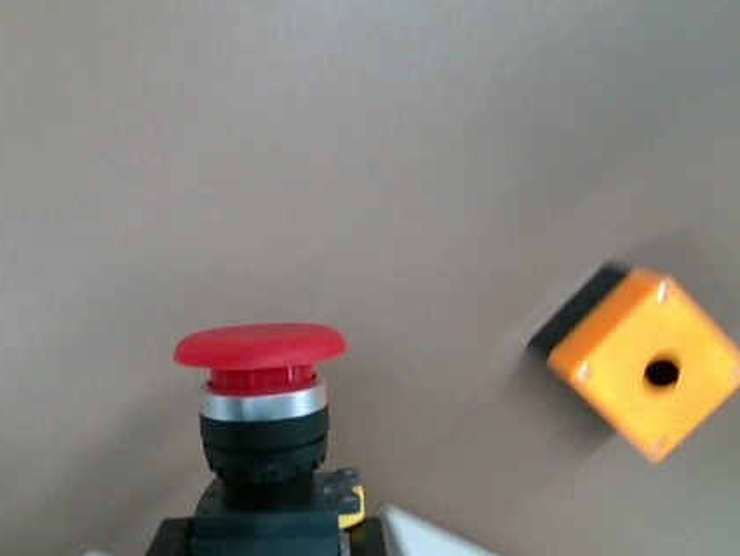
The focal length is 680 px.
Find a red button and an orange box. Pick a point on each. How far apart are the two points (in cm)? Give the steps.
Red button: at (260, 408), depth: about 15.2 cm
Orange box: at (646, 363), depth: about 36.3 cm
Offset in the image plane: about 19.3 cm
Depth offset = 36.3 - 15.2 = 21.1 cm
Total distance = sqrt(offset in the image plane^2 + depth offset^2) = sqrt(19.3^2 + 21.1^2) = 28.6 cm
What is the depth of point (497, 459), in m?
0.439
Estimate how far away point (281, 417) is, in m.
0.153
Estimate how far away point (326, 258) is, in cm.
40.0
